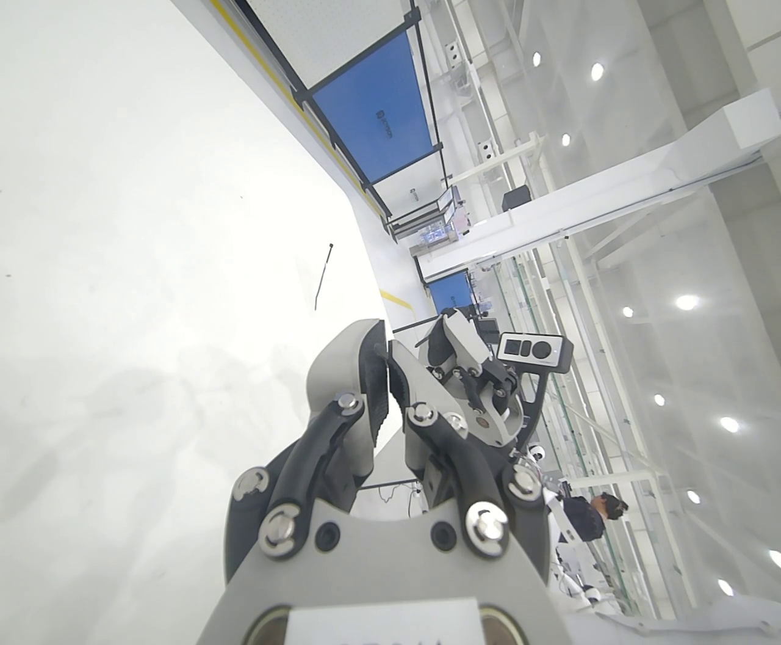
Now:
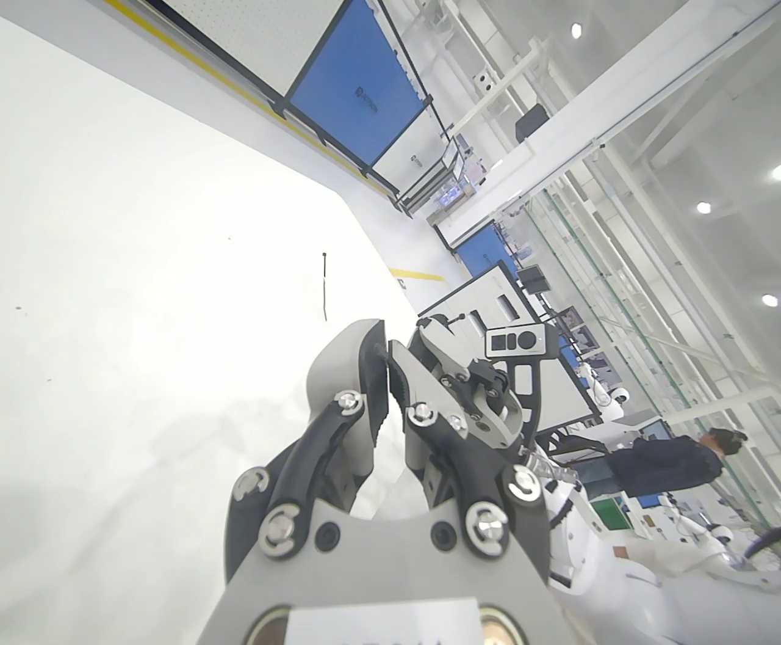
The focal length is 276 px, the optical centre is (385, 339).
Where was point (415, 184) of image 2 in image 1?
[408, 214]
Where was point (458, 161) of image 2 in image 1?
[450, 208]
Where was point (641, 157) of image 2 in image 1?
[592, 256]
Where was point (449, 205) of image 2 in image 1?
[432, 243]
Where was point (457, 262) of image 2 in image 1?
[427, 296]
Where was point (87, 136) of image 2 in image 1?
[133, 42]
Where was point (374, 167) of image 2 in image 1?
[375, 186]
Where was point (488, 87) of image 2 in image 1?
[488, 156]
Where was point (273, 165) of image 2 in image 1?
[297, 146]
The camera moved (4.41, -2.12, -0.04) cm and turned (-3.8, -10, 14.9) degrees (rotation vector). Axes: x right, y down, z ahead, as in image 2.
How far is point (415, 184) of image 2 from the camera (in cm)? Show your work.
In image 1: (408, 214)
Lens distortion: small
Without the rotation = (408, 214) rotated by (3.8, 10, -14.9) degrees = (421, 180)
Parallax in x = 421 - 415 = 6 px, too small to triangulate
Depth ≈ 353.8 cm
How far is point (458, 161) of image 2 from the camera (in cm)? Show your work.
In image 1: (450, 208)
Lens distortion: small
Without the rotation = (450, 208) rotated by (3.8, 10, -14.9) degrees = (464, 158)
Parallax in x = 464 - 458 = 6 px, too small to triangulate
Depth ≈ 334.3 cm
